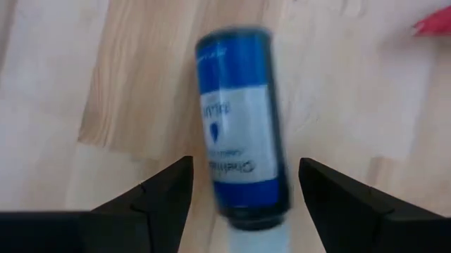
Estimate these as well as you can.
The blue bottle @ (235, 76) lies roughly 5 centimetres from the fingertips.
